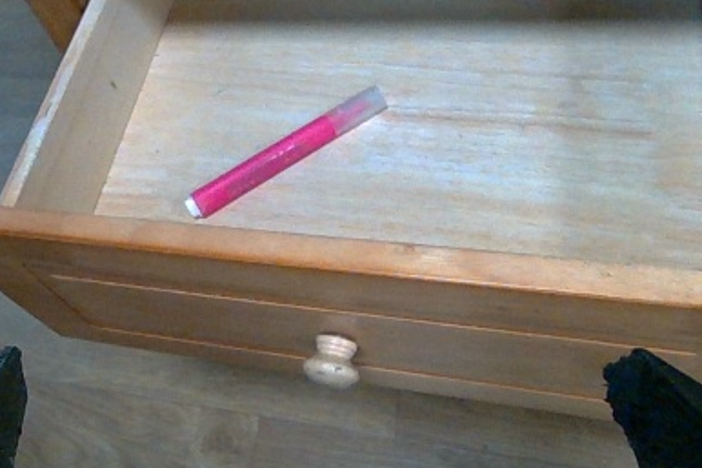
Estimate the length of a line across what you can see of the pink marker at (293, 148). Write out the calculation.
Actual size: about 12.8 cm
Edge pixels: (187, 213), (382, 94)
Size in the image = sqrt((382 - 187)^2 + (213 - 94)^2) = 228 px
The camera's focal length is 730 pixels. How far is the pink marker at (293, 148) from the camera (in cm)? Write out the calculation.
Distance from the camera = focal length * actual size / size in the image = 730 * 12.8 / 228 = 41.0 cm
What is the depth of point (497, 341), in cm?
28.2
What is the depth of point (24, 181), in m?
0.363
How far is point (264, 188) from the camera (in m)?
0.411
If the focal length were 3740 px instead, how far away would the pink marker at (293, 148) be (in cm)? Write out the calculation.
Distance from the camera = focal length * actual size / size in the image = 3740 * 12.8 / 228 = 210.0 cm
